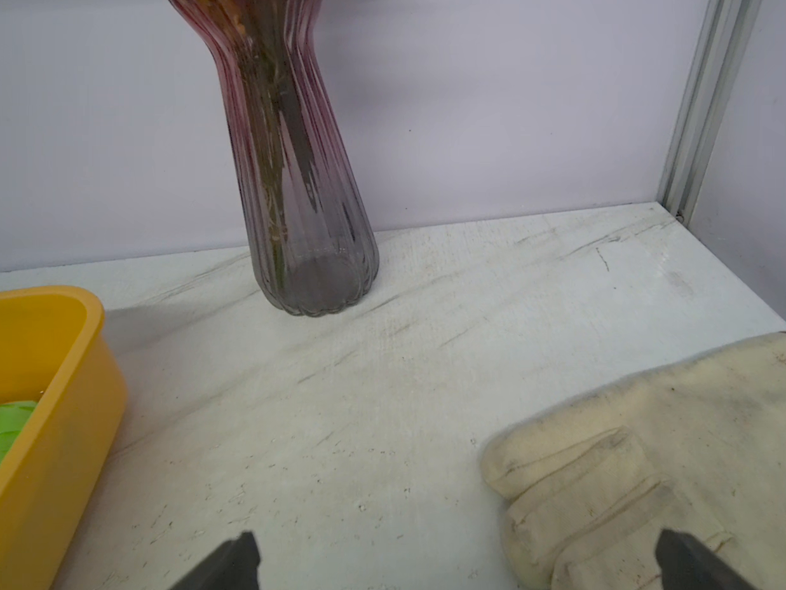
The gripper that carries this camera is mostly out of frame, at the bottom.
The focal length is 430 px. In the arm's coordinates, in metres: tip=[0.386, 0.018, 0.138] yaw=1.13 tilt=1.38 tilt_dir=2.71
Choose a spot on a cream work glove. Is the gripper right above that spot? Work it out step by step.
Cream work glove: pixel (740, 471)
Where the gripper would land: below the image
Offset right in the image ≈ 0.156 m
Offset up in the image ≈ 0.097 m
Image right, in the arm's axes = (cos(yaw), sin(yaw)) = (cos(1.13), sin(1.13)) = (0.427, 0.904)
Image up, in the arm's axes = (-sin(yaw), cos(yaw)) = (-0.904, 0.427)
Move = offset right * image right + offset up * image up = 0.156 * (0.427, 0.904) + 0.097 * (-0.904, 0.427) = (-0.021, 0.182) m
Target = tip + move = (0.386, 0.018) + (-0.021, 0.182) = (0.365, 0.200) m
Length of the move = sqrt((-0.021)^2 + 0.182^2) = 0.183 m
Lined up (within 0.02 m)? 0.183 >= 0.02, so no
